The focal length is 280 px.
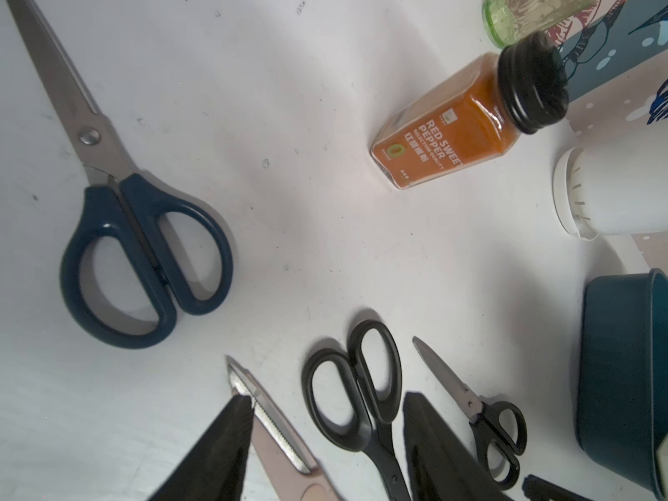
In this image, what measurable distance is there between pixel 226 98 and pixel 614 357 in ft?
1.58

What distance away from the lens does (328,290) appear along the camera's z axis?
186 mm

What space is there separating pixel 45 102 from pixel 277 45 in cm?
12.5

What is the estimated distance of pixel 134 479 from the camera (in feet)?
0.41

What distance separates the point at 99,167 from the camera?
123 millimetres

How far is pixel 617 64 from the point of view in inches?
15.25

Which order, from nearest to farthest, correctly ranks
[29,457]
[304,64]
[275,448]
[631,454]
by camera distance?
[29,457], [275,448], [304,64], [631,454]

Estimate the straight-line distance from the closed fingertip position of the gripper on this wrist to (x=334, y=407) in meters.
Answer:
0.10

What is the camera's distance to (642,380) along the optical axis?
0.32 metres

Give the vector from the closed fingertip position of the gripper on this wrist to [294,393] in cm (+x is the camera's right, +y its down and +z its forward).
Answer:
(-2.2, 3.1, 7.3)

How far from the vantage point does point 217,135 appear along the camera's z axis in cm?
15.5

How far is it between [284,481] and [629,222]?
17.02 inches

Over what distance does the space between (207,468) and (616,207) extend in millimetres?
449

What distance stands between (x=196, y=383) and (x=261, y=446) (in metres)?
0.05

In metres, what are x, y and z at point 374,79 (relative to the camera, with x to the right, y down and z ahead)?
(0.032, -0.127, 0.221)

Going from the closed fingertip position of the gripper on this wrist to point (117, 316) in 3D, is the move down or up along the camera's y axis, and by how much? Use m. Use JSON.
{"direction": "up", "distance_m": 0.021}

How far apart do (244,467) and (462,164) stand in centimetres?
17.7

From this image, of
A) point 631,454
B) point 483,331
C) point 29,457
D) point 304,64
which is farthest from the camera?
point 631,454

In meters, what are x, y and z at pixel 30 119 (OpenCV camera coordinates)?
(-0.129, -0.052, 0.116)

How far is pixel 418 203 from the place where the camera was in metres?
0.24

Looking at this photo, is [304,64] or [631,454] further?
[631,454]

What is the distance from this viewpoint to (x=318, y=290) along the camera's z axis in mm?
182

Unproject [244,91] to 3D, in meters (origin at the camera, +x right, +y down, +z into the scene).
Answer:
(-0.054, -0.089, 0.165)

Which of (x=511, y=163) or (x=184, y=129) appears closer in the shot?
(x=184, y=129)

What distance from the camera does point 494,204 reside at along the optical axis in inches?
11.76

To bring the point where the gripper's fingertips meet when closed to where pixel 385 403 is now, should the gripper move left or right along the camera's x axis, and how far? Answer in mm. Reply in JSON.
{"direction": "right", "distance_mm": 37}
